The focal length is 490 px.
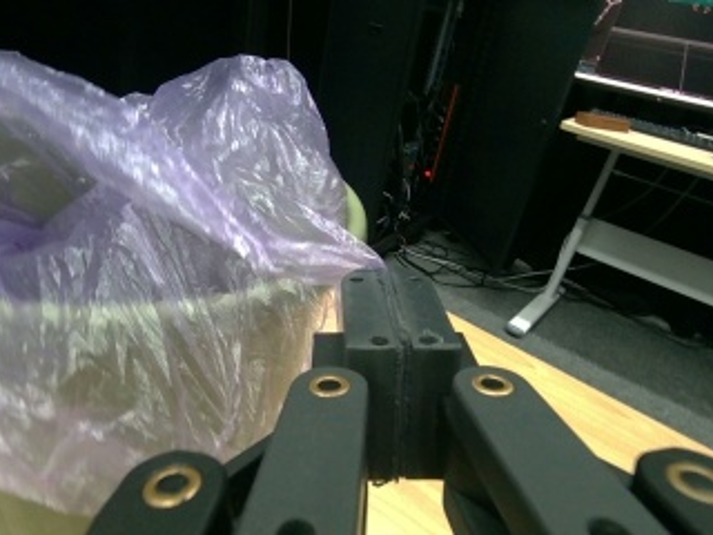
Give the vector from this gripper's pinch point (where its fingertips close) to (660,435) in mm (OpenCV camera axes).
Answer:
(268, 145, 329)

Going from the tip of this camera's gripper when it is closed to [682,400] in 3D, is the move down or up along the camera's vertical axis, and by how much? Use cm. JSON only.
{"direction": "down", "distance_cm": 42.3}

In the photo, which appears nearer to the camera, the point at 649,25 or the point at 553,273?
the point at 649,25

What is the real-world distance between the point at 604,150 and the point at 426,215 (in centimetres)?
77.2

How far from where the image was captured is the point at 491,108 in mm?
1849

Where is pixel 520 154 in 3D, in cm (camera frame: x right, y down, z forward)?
(57.0, -39.3, 170.6)

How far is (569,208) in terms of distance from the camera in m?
1.887

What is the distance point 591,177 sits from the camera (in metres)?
1.800

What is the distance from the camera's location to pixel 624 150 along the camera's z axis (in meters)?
1.330

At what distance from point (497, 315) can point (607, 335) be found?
42.3 centimetres

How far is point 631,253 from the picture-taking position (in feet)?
5.915

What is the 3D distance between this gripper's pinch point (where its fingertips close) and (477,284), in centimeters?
197.5

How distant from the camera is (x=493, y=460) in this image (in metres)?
0.058

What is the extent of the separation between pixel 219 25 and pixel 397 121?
0.639 meters

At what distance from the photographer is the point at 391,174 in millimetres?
1947

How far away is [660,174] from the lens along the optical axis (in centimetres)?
175.4

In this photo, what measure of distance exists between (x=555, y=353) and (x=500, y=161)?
71.6 cm

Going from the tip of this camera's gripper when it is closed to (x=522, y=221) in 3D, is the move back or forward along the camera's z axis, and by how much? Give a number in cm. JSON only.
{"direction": "forward", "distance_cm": 165.2}

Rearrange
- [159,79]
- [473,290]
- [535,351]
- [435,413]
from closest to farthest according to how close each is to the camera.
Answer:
[435,413], [159,79], [535,351], [473,290]

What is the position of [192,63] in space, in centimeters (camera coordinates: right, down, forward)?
(-50.5, -62.9, 147.2)

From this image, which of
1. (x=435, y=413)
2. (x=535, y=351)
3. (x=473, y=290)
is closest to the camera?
(x=435, y=413)

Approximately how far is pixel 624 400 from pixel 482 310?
0.540 m

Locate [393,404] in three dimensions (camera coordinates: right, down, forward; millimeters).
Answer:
(6, 22, 79)

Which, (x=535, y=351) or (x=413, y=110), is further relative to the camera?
(x=413, y=110)

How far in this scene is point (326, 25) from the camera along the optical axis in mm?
1583

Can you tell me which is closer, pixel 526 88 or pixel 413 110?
pixel 526 88

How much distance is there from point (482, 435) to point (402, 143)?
6.506ft
